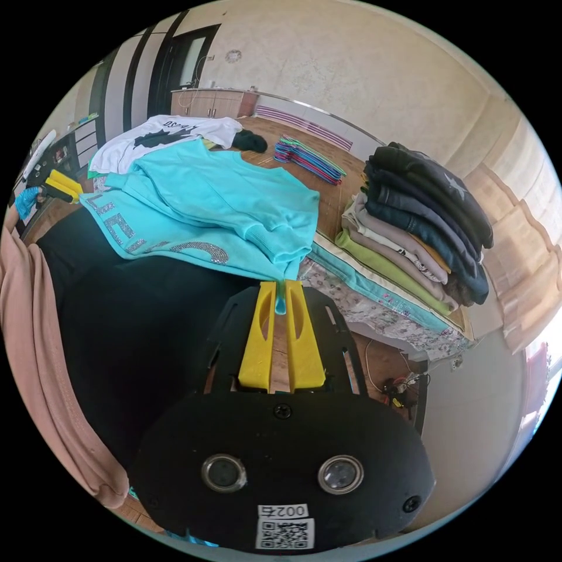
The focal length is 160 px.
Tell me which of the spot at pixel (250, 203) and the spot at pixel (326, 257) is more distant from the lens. the spot at pixel (326, 257)
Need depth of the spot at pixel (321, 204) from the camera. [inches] 23.4 inches, roughly.
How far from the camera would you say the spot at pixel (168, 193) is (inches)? Looks like 12.6 inches.
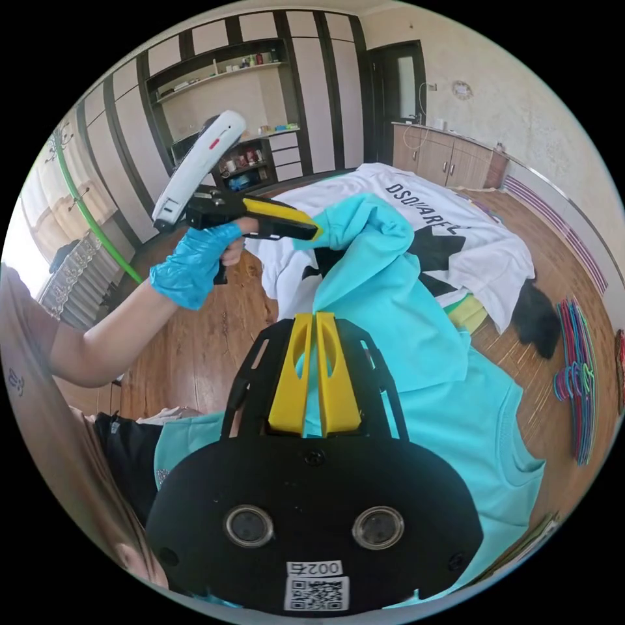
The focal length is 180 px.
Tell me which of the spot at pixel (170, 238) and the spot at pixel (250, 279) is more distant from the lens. the spot at pixel (170, 238)
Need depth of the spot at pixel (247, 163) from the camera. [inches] 85.7 inches, roughly.
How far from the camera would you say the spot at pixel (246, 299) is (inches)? Looks like 49.1 inches.
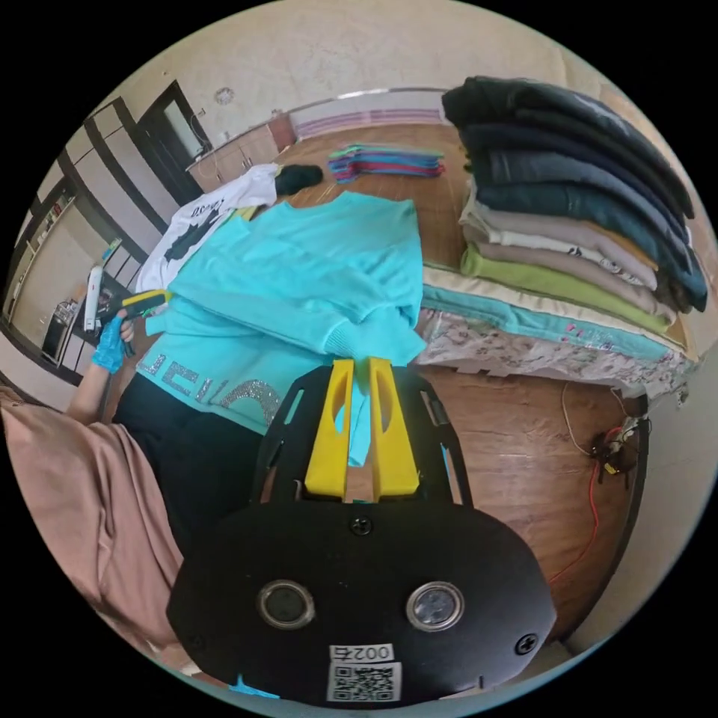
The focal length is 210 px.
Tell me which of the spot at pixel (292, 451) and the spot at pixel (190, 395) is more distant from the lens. the spot at pixel (190, 395)
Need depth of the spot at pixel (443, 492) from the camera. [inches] 2.2 inches, roughly.
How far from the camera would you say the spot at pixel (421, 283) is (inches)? Looks like 13.0 inches.
